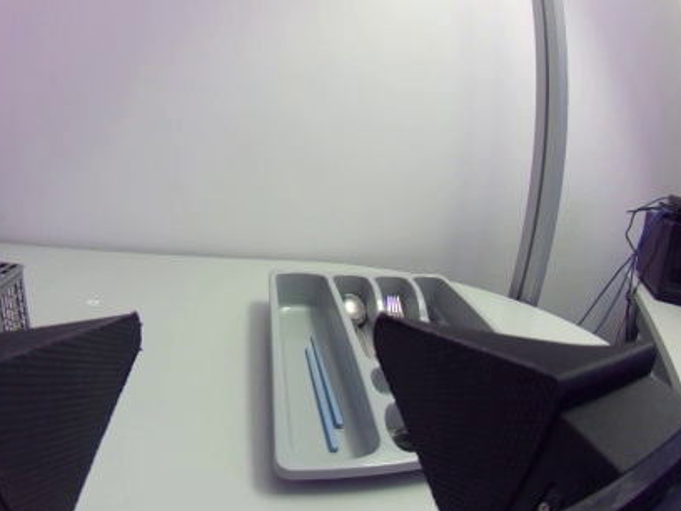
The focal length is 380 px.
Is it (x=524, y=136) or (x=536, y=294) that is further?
(x=524, y=136)

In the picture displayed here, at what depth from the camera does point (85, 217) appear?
68.9 centimetres

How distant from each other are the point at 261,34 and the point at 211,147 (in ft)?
0.855

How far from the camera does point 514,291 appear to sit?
0.740 m

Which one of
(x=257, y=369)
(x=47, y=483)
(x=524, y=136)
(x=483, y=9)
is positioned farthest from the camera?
(x=524, y=136)

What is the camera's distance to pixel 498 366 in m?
0.060

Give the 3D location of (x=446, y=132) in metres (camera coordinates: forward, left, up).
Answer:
(0.825, -0.254, 0.274)

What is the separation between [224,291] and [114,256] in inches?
11.40

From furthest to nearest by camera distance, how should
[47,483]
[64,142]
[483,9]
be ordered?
1. [483,9]
2. [64,142]
3. [47,483]

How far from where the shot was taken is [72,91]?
595 millimetres

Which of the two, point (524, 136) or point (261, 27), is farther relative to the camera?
point (524, 136)

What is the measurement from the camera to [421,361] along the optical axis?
85mm

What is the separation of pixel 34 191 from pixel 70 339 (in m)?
0.865

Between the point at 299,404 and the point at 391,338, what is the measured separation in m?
0.293

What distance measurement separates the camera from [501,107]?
2.756 ft

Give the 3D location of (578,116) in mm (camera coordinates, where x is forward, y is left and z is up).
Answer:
(901, -721, 375)

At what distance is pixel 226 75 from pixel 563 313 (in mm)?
1173

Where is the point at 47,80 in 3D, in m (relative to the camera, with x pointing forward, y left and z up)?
(0.569, 0.612, 0.375)

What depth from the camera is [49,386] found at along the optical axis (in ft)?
0.166

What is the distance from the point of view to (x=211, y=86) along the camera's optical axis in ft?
2.211

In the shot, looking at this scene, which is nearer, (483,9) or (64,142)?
(64,142)

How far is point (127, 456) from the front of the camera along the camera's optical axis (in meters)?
0.244

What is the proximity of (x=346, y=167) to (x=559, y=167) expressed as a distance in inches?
17.58
